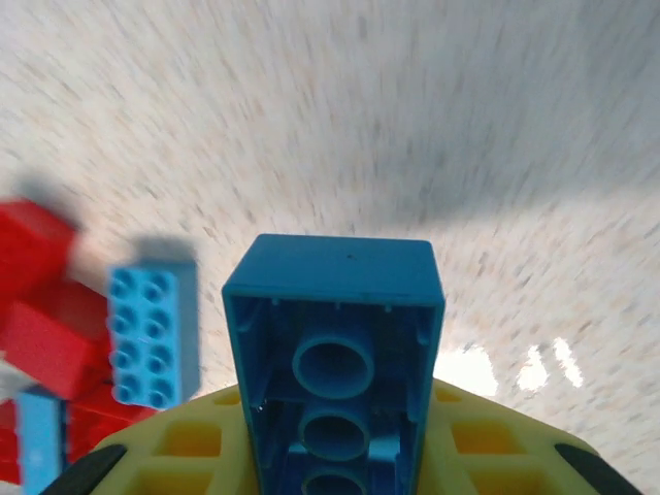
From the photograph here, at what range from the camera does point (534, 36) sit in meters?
0.144

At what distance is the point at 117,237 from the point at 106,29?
9.1 centimetres

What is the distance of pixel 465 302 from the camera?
165mm

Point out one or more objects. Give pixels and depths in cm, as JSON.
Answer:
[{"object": "small light-blue plastic brick", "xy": [332, 340], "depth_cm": 6.5}]

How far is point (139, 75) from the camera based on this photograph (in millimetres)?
174

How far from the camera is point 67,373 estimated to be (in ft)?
0.560

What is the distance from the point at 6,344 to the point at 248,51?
0.164m

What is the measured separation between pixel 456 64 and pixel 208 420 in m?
0.145

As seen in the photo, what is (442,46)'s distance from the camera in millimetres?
150

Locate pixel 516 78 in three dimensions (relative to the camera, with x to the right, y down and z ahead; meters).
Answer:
(0.068, -0.064, 0.147)

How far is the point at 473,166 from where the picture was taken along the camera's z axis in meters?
0.155

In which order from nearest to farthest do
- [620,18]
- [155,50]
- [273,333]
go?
[273,333]
[620,18]
[155,50]

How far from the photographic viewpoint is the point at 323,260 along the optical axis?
0.228ft

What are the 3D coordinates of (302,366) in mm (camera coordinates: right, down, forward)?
(-5, 20, 70)

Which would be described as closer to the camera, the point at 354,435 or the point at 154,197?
the point at 354,435

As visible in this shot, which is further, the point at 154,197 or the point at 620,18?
the point at 154,197

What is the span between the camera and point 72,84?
180mm
